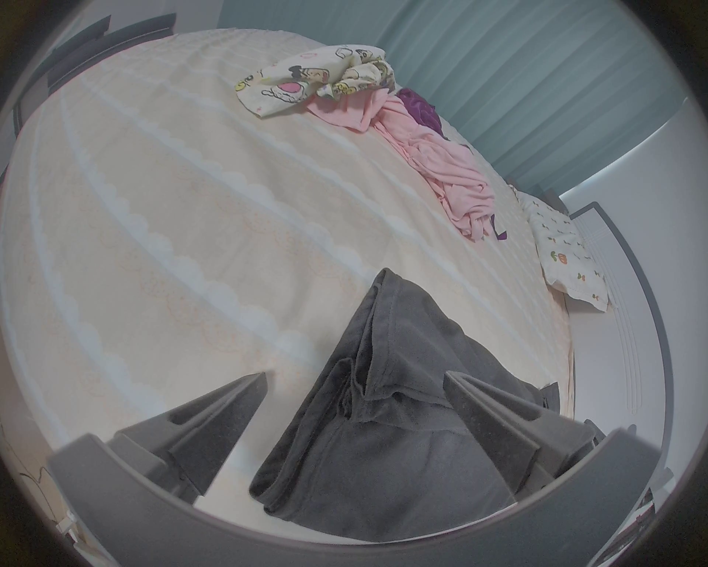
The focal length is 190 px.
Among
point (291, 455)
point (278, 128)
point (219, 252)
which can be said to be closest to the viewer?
point (291, 455)

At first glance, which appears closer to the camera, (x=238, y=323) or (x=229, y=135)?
(x=238, y=323)

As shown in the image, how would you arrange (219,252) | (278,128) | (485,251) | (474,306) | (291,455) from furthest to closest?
(485,251)
(474,306)
(278,128)
(219,252)
(291,455)

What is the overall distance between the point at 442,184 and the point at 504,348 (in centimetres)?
27.0

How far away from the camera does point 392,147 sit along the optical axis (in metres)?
0.273

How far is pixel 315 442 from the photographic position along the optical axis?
9.0 cm

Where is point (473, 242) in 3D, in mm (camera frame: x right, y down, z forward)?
(199, -69, 282)

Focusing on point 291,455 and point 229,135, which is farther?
point 229,135

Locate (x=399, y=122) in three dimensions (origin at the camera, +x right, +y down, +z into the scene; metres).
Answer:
(0.077, -0.273, 0.259)

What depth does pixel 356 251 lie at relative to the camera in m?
0.160

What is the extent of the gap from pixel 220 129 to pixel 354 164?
153 mm

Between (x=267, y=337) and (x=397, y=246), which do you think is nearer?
(x=267, y=337)

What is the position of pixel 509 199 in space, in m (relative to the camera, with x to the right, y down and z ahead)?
(0.688, -0.373, 0.653)

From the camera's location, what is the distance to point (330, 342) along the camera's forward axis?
12.7cm

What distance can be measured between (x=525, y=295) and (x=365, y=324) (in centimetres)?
43.7

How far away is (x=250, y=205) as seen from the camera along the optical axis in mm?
129

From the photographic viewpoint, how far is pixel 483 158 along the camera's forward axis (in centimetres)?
76.4

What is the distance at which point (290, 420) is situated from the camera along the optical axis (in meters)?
0.098

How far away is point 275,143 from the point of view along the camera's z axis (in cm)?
16.4

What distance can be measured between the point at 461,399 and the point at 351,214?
16.2 centimetres

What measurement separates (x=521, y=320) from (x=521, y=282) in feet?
0.372

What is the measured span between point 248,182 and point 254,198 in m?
0.018

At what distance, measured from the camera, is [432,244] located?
0.705 ft
